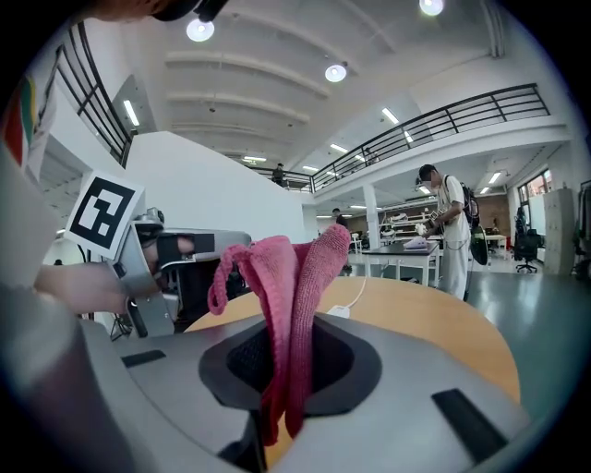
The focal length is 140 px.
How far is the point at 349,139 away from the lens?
475.2 centimetres

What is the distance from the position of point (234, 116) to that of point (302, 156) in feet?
9.744

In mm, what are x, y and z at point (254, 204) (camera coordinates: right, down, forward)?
(-769, -725, 2679)

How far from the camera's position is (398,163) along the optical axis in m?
2.494

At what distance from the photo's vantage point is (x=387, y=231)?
319.5cm

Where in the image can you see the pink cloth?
(288, 286)

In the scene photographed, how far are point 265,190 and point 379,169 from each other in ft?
9.103

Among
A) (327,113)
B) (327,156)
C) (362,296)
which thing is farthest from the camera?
(327,156)

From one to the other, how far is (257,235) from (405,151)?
12.001ft

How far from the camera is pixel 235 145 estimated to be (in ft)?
16.092

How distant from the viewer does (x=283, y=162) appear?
20.343 feet

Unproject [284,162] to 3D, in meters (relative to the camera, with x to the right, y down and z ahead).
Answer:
(-0.396, -3.779, 6.172)

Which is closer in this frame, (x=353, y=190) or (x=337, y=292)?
(x=337, y=292)

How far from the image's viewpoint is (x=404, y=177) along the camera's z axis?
2832 millimetres

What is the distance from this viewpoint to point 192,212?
1959 millimetres

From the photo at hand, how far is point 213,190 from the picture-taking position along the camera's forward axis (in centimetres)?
218.8

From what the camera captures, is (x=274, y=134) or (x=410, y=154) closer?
(x=410, y=154)

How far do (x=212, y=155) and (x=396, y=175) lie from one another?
3.960 metres
